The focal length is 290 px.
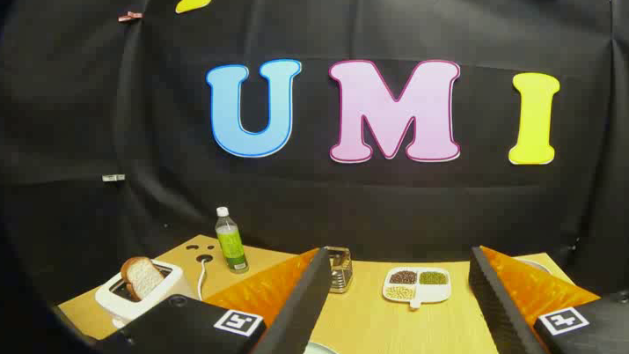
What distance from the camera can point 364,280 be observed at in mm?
705

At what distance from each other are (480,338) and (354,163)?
594 mm

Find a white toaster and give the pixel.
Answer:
(139, 297)

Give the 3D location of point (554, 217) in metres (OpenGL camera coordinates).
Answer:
(0.725, -0.185, -0.669)

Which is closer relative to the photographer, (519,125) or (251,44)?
(519,125)

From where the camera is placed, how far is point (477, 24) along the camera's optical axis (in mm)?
603

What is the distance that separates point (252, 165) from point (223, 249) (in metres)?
0.309

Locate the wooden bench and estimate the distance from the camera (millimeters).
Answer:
(381, 344), 456 millimeters

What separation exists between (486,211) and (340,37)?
2.352 feet

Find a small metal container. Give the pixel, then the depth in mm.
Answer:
(339, 269), 652 mm

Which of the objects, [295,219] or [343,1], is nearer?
[343,1]

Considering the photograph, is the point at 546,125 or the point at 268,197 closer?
the point at 546,125

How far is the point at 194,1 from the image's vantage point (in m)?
0.867

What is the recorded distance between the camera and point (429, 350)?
0.413 m

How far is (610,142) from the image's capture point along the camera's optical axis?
0.551 metres

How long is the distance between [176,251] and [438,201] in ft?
2.868

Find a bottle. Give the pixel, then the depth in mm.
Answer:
[230,240], 739 mm

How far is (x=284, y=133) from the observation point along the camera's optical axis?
0.838 metres

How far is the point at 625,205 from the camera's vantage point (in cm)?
50.7

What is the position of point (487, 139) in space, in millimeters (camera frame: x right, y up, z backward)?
(464, 109, -672)

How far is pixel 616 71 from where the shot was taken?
1.564 feet
